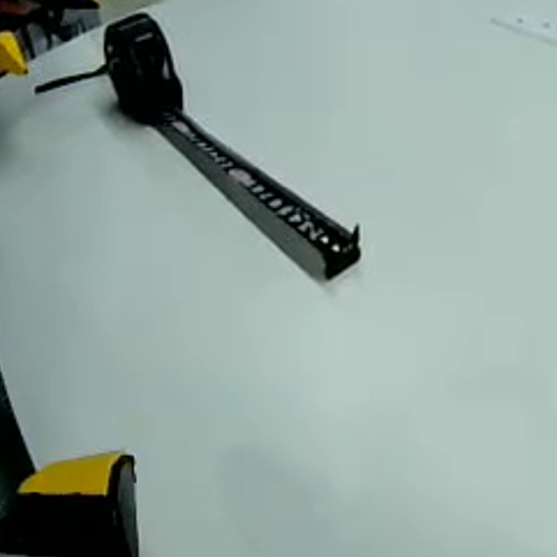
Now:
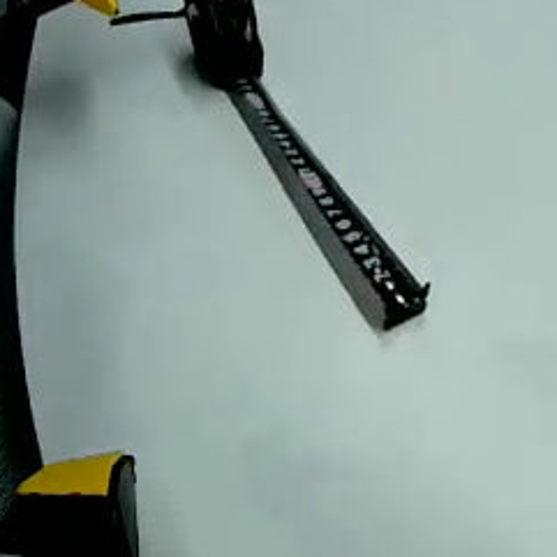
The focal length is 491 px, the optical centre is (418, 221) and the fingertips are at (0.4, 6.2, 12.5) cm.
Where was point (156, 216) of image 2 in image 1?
[107, 233]
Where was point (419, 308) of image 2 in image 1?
[355, 255]
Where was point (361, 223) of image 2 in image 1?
[291, 198]
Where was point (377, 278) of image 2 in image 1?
[313, 237]
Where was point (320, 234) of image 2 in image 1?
[257, 217]
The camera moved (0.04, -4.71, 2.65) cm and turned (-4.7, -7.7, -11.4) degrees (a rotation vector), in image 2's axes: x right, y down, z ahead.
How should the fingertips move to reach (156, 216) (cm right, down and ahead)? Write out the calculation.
Match in image 1: (107, 233)
Lens distortion: too large to triangulate
Depth ≈ 26.6 cm
Right of the camera ≈ -15.8 cm
Down from the camera ≈ -0.4 cm
Offset = (right, down, depth) - fingertips = (-15.8, -0.4, 26.6) - (0.4, 6.2, 12.5) = (-16.2, -6.6, 14.1) cm
Between the fingers? no
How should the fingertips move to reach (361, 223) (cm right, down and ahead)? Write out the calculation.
Match in image 1: (291, 198)
Lens distortion: small
With the camera's turn undone = (291, 198) rotated by (4.7, 7.7, 11.4) degrees = (369, 141)
Disparity in y = 141 - 223 = -82 px
Pixels from centre = 141 - 221 = -80 px
Depth = (focal length · move down - pixels from centre · move ahead) / disparity = (491 · (-4.71) - (-80) · 2.65) / (-82) = (-2312.61 - (-212)) / (-82) = -2100.61 / (-82) = 25.6 cm
Right of the camera = (x - centre x) · depth / focal length = (361 - 418) · 25.6 / 491 = -3.0 cm
Down from the camera = (y - centre y) · depth / focal length = (223 - 221) · 25.6 / 491 = 0.1 cm
Offset = (right, down, depth) - fingertips = (-3.0, 0.1, 25.6) - (0.4, 6.2, 12.5) = (-3.4, -6.1, 13.1) cm
Between the fingers? no
